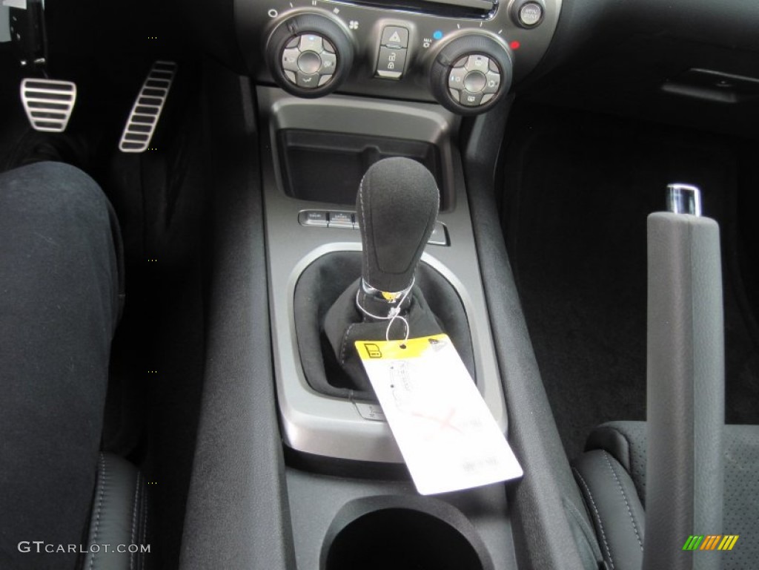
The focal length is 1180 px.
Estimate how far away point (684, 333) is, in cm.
73.1
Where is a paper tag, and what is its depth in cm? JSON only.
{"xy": [436, 415], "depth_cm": 94.7}
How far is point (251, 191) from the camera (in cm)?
113.2
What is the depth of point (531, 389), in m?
1.018
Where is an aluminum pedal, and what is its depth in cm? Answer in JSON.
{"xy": [148, 107], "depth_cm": 146.2}
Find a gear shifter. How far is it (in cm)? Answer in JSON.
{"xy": [388, 274], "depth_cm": 92.0}
